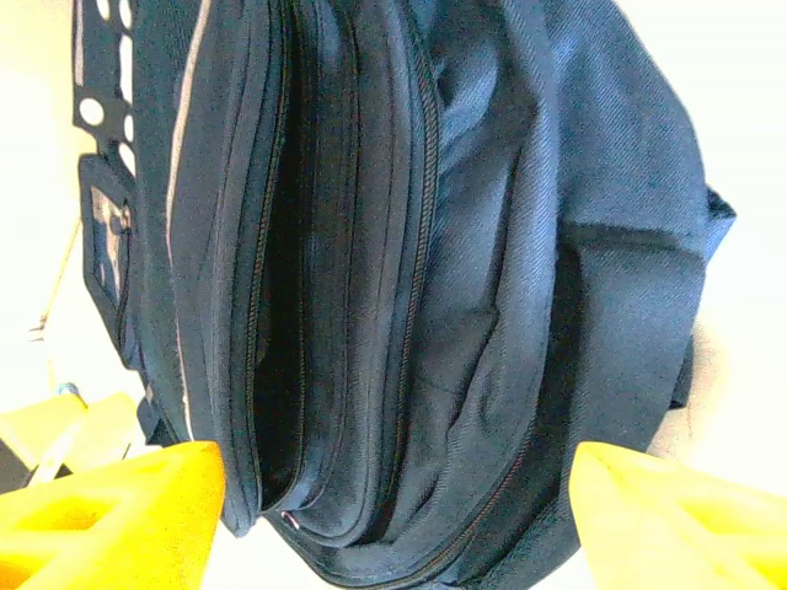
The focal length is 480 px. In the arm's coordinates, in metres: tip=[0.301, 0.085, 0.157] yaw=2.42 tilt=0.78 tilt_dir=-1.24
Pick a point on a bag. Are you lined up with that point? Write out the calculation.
Bag: pixel (492, 246)
Where the gripper would land if lowered straight down: (579, 371)
Error right in the image ≈ -0.014 m
Error up in the image ≈ 0.043 m
Image right, in the arm's axes = (cos(yaw), sin(yaw)) = (cos(2.42), sin(2.42)) = (-0.751, 0.661)
Image up, in the arm's axes = (-sin(yaw), cos(yaw)) = (-0.661, -0.751)
Move = error right * image right + error up * image up = -0.014 * (-0.751, 0.661) + 0.043 * (-0.661, -0.751) = (-0.018, -0.042) m
Target = tip + move = (0.301, 0.085) + (-0.018, -0.042) = (0.283, 0.043) m
Length of the move = sqrt((-0.018)^2 + (-0.042)^2) = 0.046 m
Lined up (within 0.02 m)? 0.046 >= 0.02, so no
